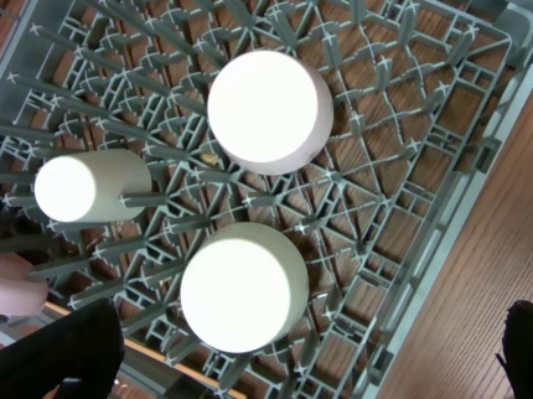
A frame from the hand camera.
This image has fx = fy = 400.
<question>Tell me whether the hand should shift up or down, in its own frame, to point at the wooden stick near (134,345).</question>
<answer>down</answer>
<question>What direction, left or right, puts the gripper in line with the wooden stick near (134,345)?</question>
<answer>left</answer>
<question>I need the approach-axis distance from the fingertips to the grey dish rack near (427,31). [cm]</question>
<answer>37.2 centimeters</answer>
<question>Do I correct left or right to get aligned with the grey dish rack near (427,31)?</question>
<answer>right</answer>
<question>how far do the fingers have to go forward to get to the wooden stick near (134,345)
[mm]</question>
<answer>233 millimeters</answer>
